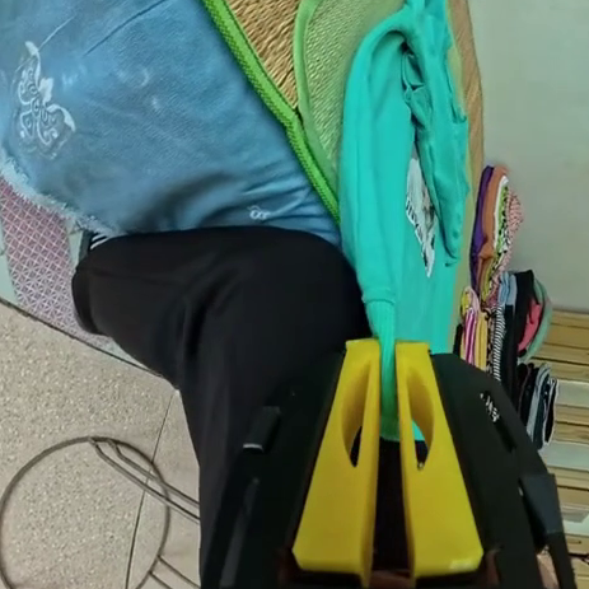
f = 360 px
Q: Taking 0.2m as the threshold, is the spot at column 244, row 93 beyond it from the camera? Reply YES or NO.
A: YES
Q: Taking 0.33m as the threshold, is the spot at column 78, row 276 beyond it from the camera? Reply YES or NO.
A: YES
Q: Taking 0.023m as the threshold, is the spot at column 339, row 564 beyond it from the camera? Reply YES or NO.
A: YES
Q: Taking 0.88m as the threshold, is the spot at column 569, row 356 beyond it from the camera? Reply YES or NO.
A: YES
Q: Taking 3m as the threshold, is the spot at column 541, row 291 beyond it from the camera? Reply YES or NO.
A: NO
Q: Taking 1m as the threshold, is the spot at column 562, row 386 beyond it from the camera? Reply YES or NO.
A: YES
